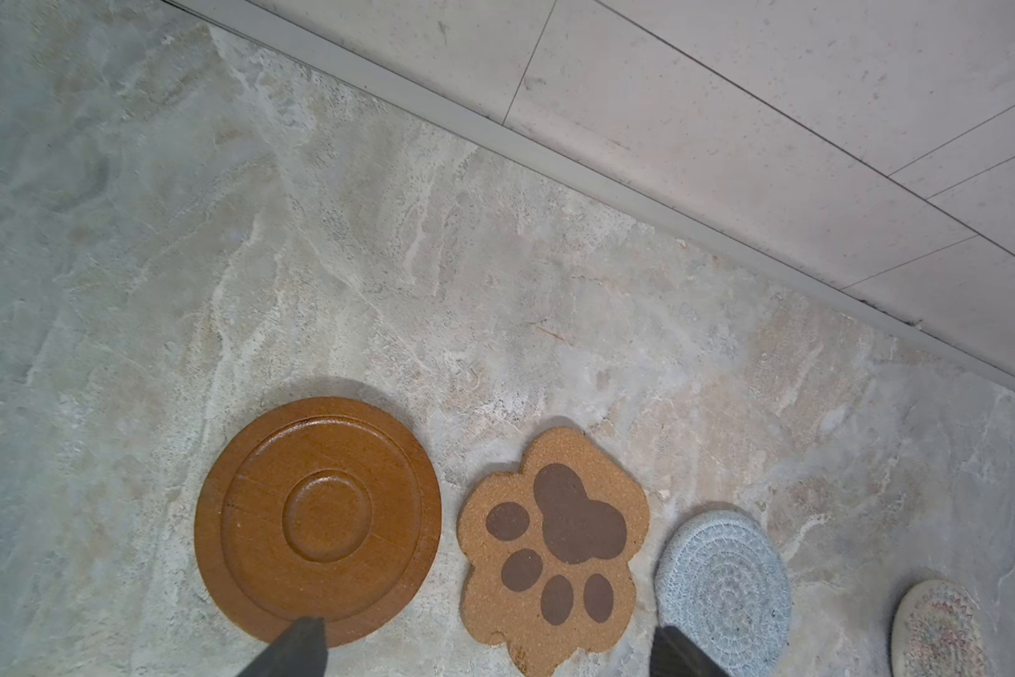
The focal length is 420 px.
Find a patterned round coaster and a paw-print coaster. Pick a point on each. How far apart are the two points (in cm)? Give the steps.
Patterned round coaster: pixel (723, 593), depth ≈ 26.9 cm
Paw-print coaster: pixel (552, 523), depth ≈ 24.0 cm
Gap across the image ≈ 12.5 cm
Depth gap = 26.9 - 24.0 = 2.9 cm
Total distance = sqrt(gap across the image^2 + depth gap^2) = sqrt(12.5^2 + 2.9^2) = 12.8 cm
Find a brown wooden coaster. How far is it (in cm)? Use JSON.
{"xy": [319, 507], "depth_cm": 20.2}
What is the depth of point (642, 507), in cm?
25.8
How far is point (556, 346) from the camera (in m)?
0.261
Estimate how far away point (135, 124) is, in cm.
20.5
